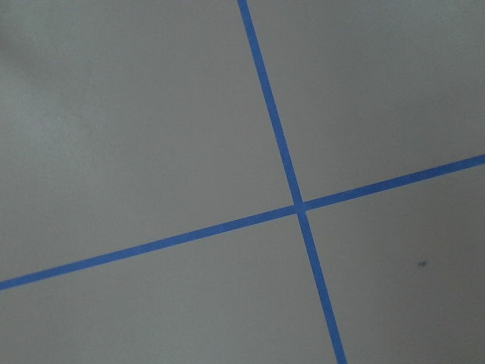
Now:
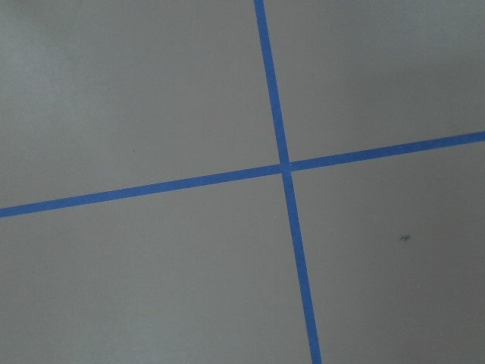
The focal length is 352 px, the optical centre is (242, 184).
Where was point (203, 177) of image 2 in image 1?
[221, 225]
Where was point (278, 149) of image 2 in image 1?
[291, 190]
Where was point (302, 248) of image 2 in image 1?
[324, 284]
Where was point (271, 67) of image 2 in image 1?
[276, 113]
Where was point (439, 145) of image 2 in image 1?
[445, 171]
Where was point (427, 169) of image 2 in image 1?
[435, 195]
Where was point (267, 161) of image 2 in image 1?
[282, 203]
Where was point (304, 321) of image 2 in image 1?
[333, 354]
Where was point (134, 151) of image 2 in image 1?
[152, 206]
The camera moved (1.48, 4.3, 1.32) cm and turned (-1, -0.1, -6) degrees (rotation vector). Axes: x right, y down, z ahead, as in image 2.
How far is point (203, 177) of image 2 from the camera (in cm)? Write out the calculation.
Match in image 1: (221, 225)
Lens distortion: small
Without the rotation = (221, 225) rotated by (1, 0.1, 6) degrees = (218, 216)
Shift in y = 216 - 177 = 39 px
Pixels from centre = 216 - 184 = 32 px
Depth = (focal length · move down - pixels from centre · move ahead) / shift = (352 · 4.3 - 32 · 1.32) / 39 = (1513.6 - 42.24) / 39 = 1471.36 / 39 = 37.7 cm
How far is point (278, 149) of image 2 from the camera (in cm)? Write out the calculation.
Match in image 1: (291, 190)
Lens distortion: small
Without the rotation = (291, 190) rotated by (1, 0.1, 6) degrees = (291, 189)
Shift in y = 189 - 149 = 40 px
Pixels from centre = 189 - 184 = 5 px
Depth = (focal length · move down - pixels from centre · move ahead) / shift = (352 · 4.3 - 5 · 1.32) / 40 = (1513.6 - 6.6) / 40 = 1507 / 40 = 37.7 cm
